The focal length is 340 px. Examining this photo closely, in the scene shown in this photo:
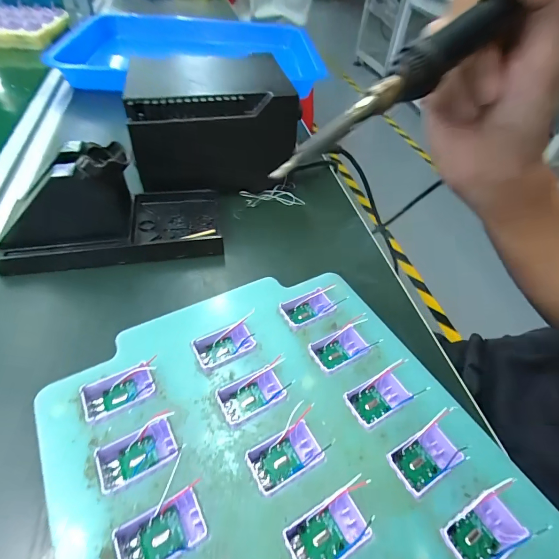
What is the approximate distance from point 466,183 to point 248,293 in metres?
0.157

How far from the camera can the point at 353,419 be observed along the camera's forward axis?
165 mm

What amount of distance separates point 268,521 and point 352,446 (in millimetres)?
48

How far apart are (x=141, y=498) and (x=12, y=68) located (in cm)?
80.1

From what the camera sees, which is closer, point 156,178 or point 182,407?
point 182,407

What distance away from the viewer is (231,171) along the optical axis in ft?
1.042

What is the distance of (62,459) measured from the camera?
0.469 ft

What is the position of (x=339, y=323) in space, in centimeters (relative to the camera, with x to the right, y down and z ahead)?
(3.6, 2.6, 20.3)

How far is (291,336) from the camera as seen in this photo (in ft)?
0.638

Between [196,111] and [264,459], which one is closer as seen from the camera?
[264,459]

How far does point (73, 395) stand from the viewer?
162mm

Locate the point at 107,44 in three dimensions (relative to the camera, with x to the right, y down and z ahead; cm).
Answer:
(-31.6, -43.3, 62.6)

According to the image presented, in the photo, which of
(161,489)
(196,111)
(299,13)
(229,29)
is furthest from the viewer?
(299,13)

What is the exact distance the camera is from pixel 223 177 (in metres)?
0.320

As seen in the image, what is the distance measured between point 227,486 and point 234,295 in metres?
0.102

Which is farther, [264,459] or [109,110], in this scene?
[109,110]

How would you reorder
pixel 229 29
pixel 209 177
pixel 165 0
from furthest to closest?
pixel 165 0, pixel 229 29, pixel 209 177

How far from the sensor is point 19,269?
242mm

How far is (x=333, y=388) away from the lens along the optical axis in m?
0.175

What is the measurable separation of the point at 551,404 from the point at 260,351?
306 millimetres

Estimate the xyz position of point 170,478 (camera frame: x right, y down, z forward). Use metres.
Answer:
(-0.045, 0.083, 0.141)

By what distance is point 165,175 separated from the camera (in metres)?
0.298

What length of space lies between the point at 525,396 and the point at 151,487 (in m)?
0.356
